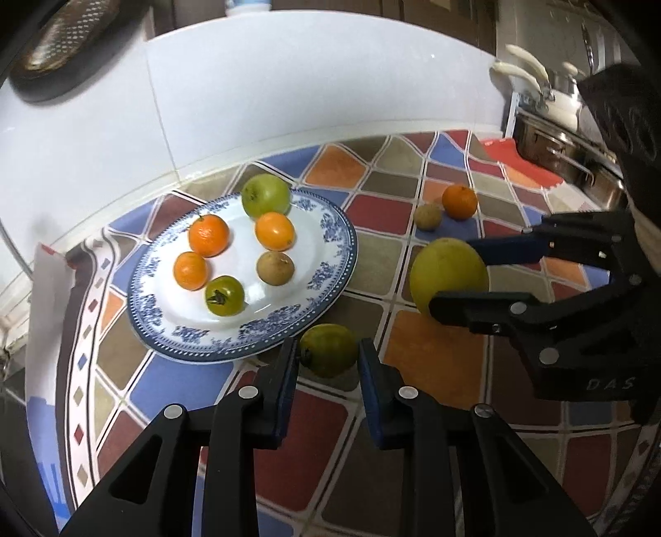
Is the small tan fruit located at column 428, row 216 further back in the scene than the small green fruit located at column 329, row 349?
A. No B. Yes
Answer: B.
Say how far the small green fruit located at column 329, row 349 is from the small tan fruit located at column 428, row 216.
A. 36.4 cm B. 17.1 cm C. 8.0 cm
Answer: B.
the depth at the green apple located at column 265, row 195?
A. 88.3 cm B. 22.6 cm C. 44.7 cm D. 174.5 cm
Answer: B.
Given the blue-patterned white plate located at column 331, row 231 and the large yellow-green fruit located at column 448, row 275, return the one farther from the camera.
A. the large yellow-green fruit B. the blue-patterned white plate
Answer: B.
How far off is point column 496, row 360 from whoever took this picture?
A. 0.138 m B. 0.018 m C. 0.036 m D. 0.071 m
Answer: A.
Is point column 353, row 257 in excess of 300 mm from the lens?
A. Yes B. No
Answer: B.
